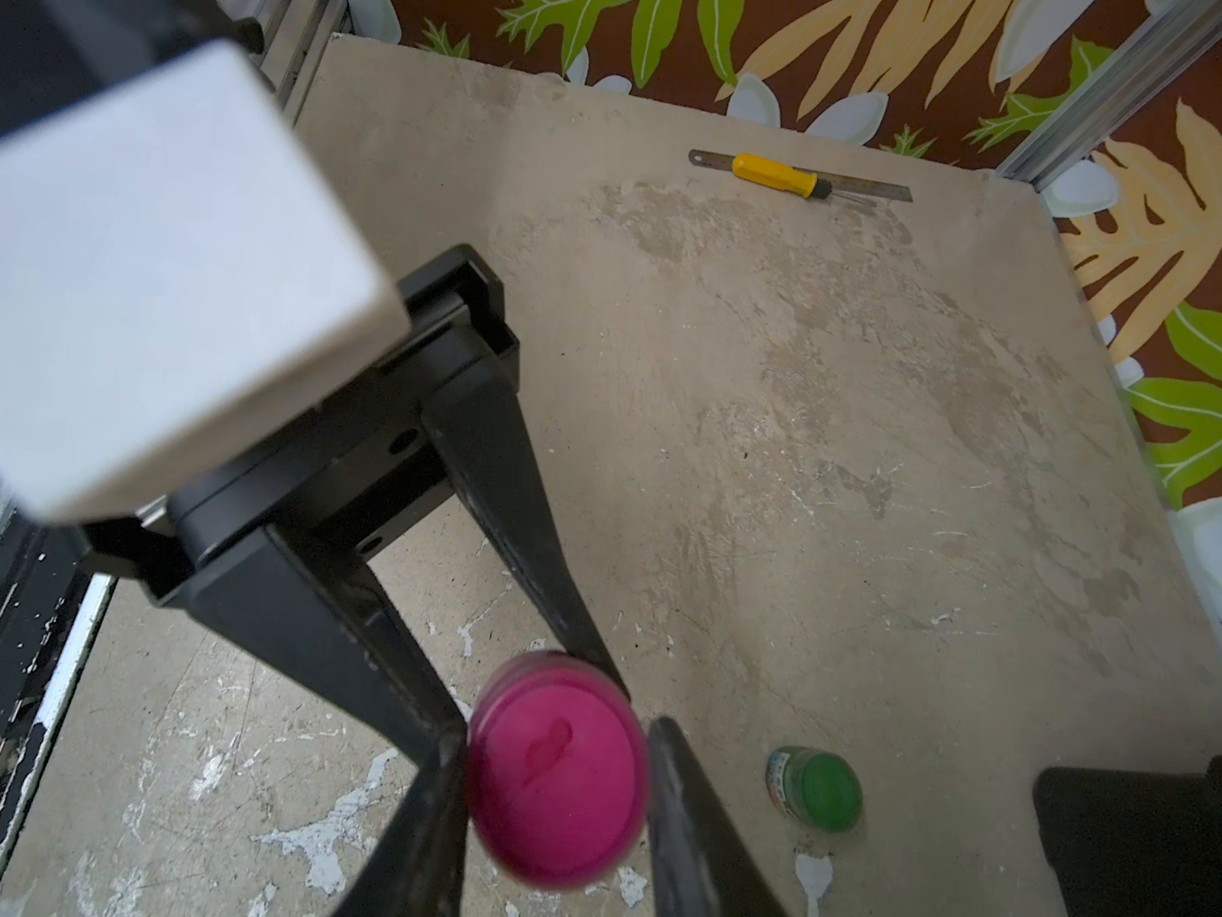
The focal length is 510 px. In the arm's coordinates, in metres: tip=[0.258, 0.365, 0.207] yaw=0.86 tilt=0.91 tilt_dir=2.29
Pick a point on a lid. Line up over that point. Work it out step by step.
Lid: pixel (555, 770)
Where the gripper would land: (554, 751)
Gap right in the image ~ -0.001 m
Gap up in the image ~ -0.002 m
Image right, in the arm's axes = (cos(yaw), sin(yaw)) = (cos(0.86), sin(0.86)) = (0.652, 0.758)
Image up, in the arm's axes = (-sin(yaw), cos(yaw)) = (-0.758, 0.652)
Move = gap right * image right + gap up * image up = -0.001 * (0.652, 0.758) + (-0.002) * (-0.758, 0.652) = (0.001, -0.002) m
Goal = tip + move = (0.258, 0.365) + (0.001, -0.002) = (0.259, 0.363) m
Distance to move = sqrt(0.001**2 + (-0.002)**2) = 0.002 m
Already lined up (within 0.02 m)? 0.002 < 0.02, so yes
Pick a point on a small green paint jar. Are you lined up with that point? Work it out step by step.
Small green paint jar: pixel (820, 785)
Where the gripper would land: (554, 751)
Gap right in the image ~ 0.163 m
Gap up in the image ~ -0.022 m
Image right, in the arm's axes = (cos(yaw), sin(yaw)) = (cos(0.86), sin(0.86)) = (0.652, 0.758)
Image up, in the arm's axes = (-sin(yaw), cos(yaw)) = (-0.758, 0.652)
Move = gap right * image right + gap up * image up = 0.163 * (0.652, 0.758) + (-0.022) * (-0.758, 0.652) = (0.123, 0.109) m
Goal = tip + move = (0.258, 0.365) + (0.123, 0.109) = (0.381, 0.474) m
Distance to move = sqrt(0.123**2 + 0.109**2) = 0.164 m
Lined up (within 0.02 m)? 0.164 >= 0.02, so no
